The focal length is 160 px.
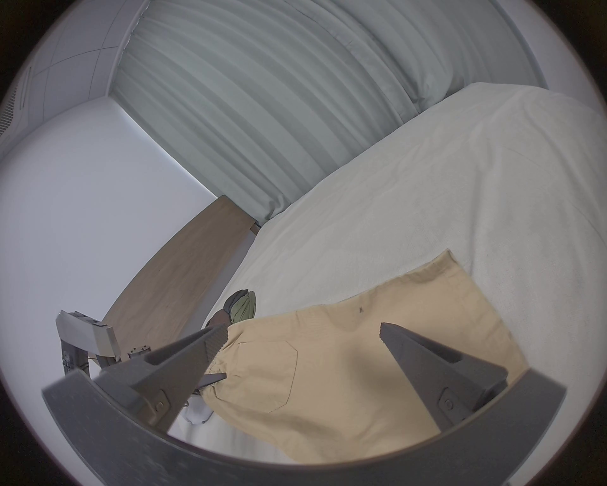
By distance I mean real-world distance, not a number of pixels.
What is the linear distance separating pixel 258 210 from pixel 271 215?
12.2 centimetres

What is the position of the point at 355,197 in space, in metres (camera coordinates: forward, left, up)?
(0.541, -0.182, 0.159)

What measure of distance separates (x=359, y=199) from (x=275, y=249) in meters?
0.44

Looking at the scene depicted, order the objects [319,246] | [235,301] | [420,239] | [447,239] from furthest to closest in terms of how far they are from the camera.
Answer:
[235,301]
[319,246]
[420,239]
[447,239]

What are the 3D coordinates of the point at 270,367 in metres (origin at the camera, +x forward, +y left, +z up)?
(0.255, 0.059, -0.226)

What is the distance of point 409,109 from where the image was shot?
2.213 feet

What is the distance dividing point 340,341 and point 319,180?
1114 millimetres

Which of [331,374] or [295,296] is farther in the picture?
[295,296]

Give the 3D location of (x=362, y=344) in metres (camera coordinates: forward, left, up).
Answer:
(0.179, -0.075, -0.126)

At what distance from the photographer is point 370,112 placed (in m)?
0.79

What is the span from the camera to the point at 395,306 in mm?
194

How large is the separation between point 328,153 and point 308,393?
115.8 cm

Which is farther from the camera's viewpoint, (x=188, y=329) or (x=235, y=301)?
(x=188, y=329)

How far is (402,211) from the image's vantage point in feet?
1.06

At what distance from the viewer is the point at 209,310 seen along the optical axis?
0.90 m

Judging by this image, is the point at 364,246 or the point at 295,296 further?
the point at 295,296

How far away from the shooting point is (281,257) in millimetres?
643

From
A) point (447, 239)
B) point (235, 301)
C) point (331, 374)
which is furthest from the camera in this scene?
point (235, 301)

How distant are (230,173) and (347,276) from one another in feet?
4.17

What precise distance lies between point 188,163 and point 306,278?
4.763ft

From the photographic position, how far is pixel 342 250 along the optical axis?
394 mm

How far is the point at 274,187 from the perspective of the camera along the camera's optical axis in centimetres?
126.9

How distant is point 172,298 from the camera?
0.77 metres
